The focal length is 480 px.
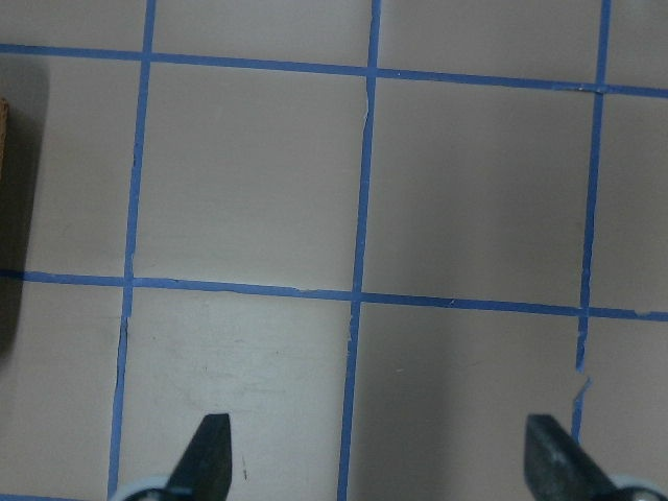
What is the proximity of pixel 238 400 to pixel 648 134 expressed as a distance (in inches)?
20.49

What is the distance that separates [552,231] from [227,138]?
1.180 feet

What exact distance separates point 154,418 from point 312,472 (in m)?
0.175

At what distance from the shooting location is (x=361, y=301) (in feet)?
1.678

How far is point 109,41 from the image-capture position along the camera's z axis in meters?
0.515

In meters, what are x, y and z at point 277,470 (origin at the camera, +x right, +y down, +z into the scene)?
(-0.062, 0.228, 0.508)

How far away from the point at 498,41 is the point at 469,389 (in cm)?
37.3

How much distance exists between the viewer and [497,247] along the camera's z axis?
514 millimetres

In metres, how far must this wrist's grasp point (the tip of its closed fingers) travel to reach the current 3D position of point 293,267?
0.359

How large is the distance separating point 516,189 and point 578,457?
0.434m

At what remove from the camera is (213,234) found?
20.15 inches

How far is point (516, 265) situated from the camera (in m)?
0.513

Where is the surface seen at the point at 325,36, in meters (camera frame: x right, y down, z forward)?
(-0.012, -0.231, 0.517)

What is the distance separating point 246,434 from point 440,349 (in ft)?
0.731

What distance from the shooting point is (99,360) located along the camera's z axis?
1.667 feet

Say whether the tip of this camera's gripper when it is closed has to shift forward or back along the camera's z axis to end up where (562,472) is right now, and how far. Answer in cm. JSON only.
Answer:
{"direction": "back", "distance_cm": 3.9}

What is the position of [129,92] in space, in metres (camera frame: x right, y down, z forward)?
(-0.220, -0.170, 0.514)

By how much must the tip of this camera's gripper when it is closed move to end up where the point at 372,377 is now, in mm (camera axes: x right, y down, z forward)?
(25, 74, 350)

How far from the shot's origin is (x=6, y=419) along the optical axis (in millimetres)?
506

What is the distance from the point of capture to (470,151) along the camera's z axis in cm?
51.5

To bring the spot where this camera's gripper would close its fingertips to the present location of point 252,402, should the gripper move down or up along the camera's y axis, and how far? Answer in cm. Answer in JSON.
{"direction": "down", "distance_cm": 10.0}

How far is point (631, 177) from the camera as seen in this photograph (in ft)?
1.693
